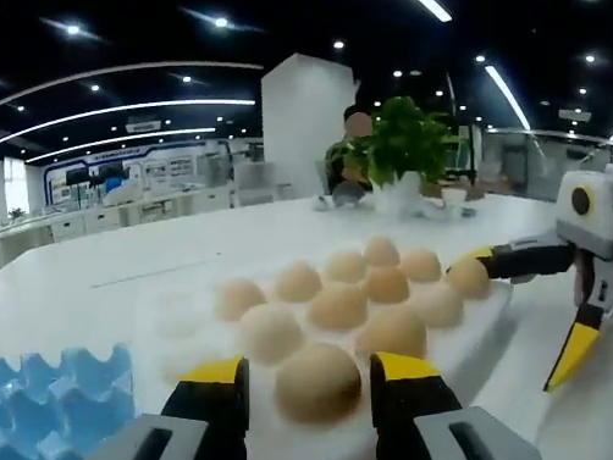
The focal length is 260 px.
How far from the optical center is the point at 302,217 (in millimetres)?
745

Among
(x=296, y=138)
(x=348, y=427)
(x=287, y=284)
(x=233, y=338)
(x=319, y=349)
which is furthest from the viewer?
(x=296, y=138)

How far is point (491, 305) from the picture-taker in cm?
15.8

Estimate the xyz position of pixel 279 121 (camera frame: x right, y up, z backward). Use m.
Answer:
(-0.388, 1.553, -3.462)

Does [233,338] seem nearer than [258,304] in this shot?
Yes

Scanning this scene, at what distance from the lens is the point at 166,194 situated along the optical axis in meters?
2.749

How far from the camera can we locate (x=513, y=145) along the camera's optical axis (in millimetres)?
3961

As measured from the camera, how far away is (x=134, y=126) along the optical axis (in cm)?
420.6

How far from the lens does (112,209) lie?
1967 mm

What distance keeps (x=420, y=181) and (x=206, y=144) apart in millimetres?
5095

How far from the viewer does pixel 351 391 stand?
95mm

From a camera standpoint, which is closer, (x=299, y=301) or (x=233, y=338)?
(x=233, y=338)

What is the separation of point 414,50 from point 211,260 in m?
4.067

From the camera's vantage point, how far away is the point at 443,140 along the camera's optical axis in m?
0.622

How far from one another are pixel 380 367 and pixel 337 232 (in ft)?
1.529

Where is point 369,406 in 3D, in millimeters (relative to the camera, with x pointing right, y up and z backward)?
(29, -80, -95)

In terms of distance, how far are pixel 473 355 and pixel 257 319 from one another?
136mm

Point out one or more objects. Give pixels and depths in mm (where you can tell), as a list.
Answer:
- blue egg tray (49,410)
- white desk (61,288)
- white tray (458,343): 128 mm
- potted plant (401,150): 598 mm
